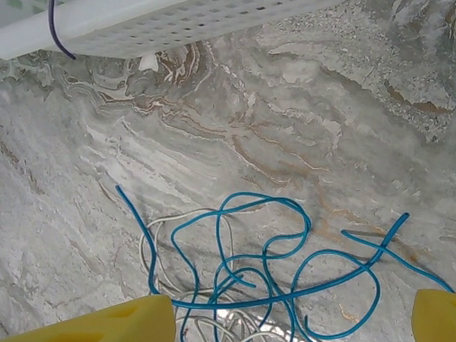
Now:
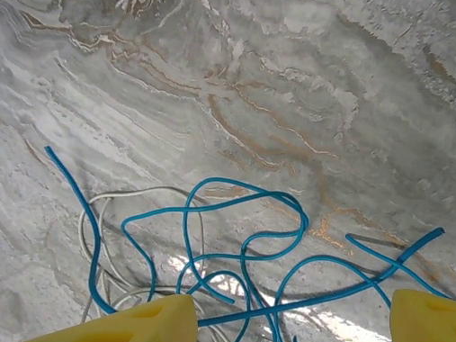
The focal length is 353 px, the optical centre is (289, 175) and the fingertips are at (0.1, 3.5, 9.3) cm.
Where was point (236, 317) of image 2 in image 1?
[260, 302]
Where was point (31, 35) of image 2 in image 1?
[106, 107]
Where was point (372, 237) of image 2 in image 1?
[362, 230]
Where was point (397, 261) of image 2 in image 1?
[381, 246]
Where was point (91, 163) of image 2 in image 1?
[148, 197]
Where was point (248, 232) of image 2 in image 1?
[267, 237]
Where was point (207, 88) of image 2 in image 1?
[231, 130]
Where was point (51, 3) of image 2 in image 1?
[120, 83]
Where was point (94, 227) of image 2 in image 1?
[151, 246]
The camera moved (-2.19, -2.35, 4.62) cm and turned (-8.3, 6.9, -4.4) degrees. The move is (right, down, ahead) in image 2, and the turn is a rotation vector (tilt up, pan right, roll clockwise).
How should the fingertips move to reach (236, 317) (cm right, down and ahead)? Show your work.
Same point in image 1: (260, 302)
Lens distortion: small
Without the rotation = (260, 302) rotated by (8.3, -6.9, 4.4) degrees = (211, 244)
Shift in y = 244 − 317 = -73 px
Pixels from centre = 244 − 175 = 69 px
Depth = (focal length × move down − pixels from centre × move ahead) / shift = (353 × (-2.35) − 69 × 4.62) / (-73) = (-829.55 − 318.78) / (-73) = -1148.33 / (-73) = 15.7 cm
Right of the camera = (x − centre x) × depth / focal length = (236 − 289) × 15.7 / 353 = -2.4 cm
Down from the camera = (y − centre y) × depth / focal length = (317 − 175) × 15.7 / 353 = 6.3 cm
Offset = (right, down, depth) − fingertips = (-2.4, 6.3, 15.7) − (0.1, 3.5, 9.3) = (-2.5, 2.8, 6.4) cm
Between the fingers? no
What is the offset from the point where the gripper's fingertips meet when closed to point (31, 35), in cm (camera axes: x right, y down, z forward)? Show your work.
Same point in image 1: (106, 107)
Lens distortion: small
Without the rotation = (106, 107) rotated by (8.3, -6.9, 4.4) degrees = (47, 27)
Shift in x = 47 − 31 = 16 px
Pixels from centre = 47 − 289 = -242 px
Depth = (focal length × move right − pixels from centre × move ahead) / shift = (353 × (-2.19) − (-242) × 4.62) / 16 = (-773.07 − (-1118.04)) / 16 = 344.97 / 16 = 21.6 cm
Right of the camera ≈ -15.9 cm
Down from the camera ≈ -8.8 cm
Offset = (right, down, depth) − fingertips = (-15.9, -8.8, 21.6) − (0.1, 3.5, 9.3) = (-16.0, -12.3, 12.3) cm
Between the fingers? no
